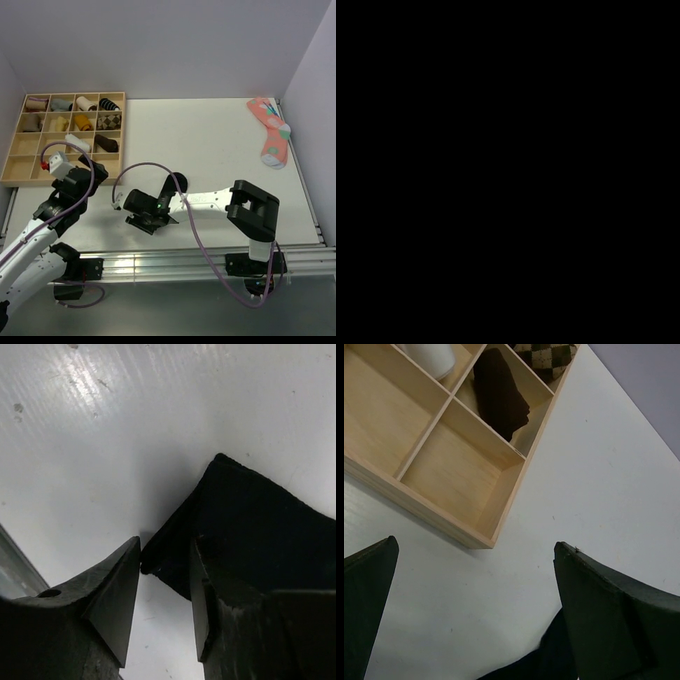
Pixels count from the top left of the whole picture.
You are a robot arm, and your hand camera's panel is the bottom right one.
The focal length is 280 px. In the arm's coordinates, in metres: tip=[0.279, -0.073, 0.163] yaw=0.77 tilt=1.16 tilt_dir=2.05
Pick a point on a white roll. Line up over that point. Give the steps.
White roll: pixel (431, 354)
Where the gripper would land: (396, 554)
Gap right in the image ≈ 0.007 m
Gap up in the image ≈ 0.200 m
Image right, in the arm's axes = (cos(yaw), sin(yaw)) = (cos(0.77), sin(0.77)) = (0.718, 0.696)
Image up, in the arm's axes = (-sin(yaw), cos(yaw)) = (-0.696, 0.718)
Move = gap right · image right + gap up · image up = 0.007 · (0.718, 0.696) + 0.200 · (-0.696, 0.718) = (-0.134, 0.148) m
Goal = tip + move = (0.279, -0.073) + (-0.134, 0.148) = (0.145, 0.075) m
Length of the move = √((-0.134)² + 0.148²) = 0.200 m
Already lined up (within 0.02 m)? 0.200 ≥ 0.02, so no
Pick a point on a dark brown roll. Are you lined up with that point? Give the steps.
Dark brown roll: pixel (501, 393)
Where the gripper would land: (396, 554)
Gap right in the image ≈ 0.089 m
Gap up in the image ≈ 0.182 m
Image right, in the arm's axes = (cos(yaw), sin(yaw)) = (cos(0.77), sin(0.77)) = (0.718, 0.696)
Image up, in the arm's axes = (-sin(yaw), cos(yaw)) = (-0.696, 0.718)
Move = gap right · image right + gap up · image up = 0.089 · (0.718, 0.696) + 0.182 · (-0.696, 0.718) = (-0.063, 0.193) m
Goal = tip + move = (0.279, -0.073) + (-0.063, 0.193) = (0.216, 0.120) m
Length of the move = √((-0.063)² + 0.193²) = 0.203 m
Lined up (within 0.02 m)? 0.203 ≥ 0.02, so no
